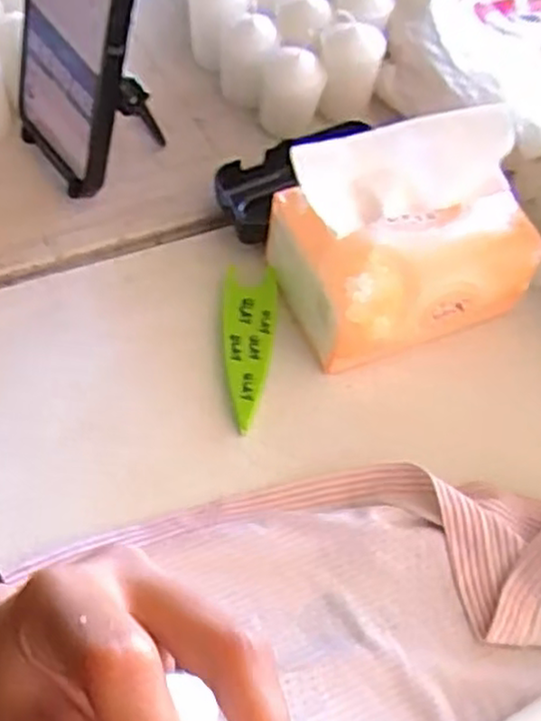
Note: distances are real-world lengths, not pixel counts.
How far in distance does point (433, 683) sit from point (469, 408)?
0.536ft

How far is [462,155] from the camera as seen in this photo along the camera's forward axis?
0.425m

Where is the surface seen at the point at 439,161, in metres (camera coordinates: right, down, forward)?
(0.089, -0.097, 0.423)

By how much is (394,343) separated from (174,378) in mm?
123

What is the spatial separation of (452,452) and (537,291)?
124 mm

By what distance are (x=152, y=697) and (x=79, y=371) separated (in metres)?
0.294

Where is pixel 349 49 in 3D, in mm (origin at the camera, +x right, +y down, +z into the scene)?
(45, -174, 489)

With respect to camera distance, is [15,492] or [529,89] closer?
[15,492]

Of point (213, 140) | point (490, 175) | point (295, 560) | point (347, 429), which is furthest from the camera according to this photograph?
point (213, 140)

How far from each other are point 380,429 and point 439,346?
7.0 cm

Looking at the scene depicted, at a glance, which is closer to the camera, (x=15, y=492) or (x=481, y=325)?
(x=15, y=492)

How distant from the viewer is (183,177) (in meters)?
0.494

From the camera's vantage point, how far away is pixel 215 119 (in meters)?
0.524

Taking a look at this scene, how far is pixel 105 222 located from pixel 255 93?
0.426ft

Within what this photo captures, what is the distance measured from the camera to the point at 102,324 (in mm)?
419

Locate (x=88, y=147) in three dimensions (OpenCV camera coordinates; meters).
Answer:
(-0.105, -0.112, 0.440)

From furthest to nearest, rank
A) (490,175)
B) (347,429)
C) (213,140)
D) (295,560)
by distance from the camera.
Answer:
(213,140) > (490,175) > (347,429) > (295,560)

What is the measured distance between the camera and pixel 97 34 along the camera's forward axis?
15.70 inches

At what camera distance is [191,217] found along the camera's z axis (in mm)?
472

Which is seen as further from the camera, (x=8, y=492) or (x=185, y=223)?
(x=185, y=223)

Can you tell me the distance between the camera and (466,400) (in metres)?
0.411

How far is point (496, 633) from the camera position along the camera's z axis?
318mm

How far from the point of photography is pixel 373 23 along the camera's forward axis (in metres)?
0.522
